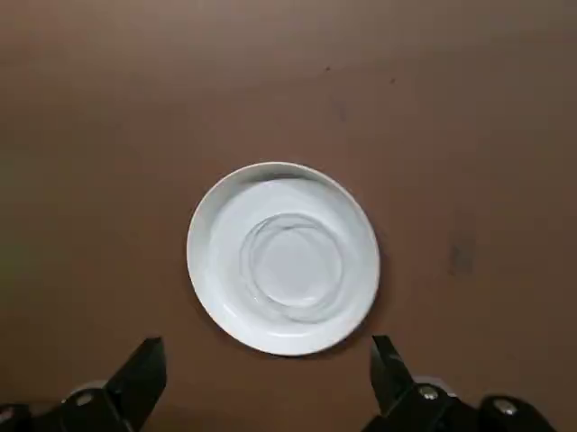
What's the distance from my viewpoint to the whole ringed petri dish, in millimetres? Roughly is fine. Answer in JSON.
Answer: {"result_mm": 338}
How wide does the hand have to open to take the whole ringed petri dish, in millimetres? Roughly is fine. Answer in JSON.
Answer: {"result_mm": 103}
